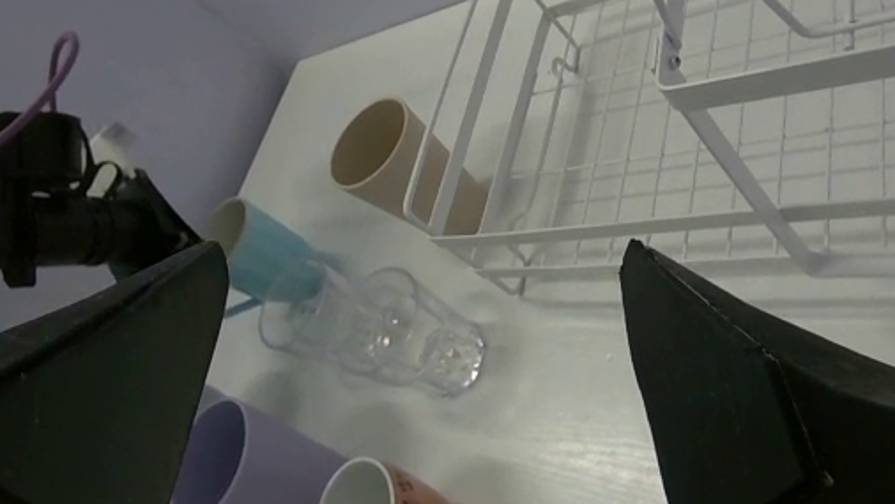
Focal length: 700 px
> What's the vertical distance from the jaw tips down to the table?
0.318 m
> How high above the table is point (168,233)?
0.172 m
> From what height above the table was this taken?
0.415 m
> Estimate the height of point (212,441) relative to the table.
0.109 m
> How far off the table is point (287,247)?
0.066 m
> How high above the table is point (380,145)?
0.093 m
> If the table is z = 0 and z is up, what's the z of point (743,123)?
0.000 m
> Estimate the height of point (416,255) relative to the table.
0.000 m
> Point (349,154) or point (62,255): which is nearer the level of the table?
Point (349,154)
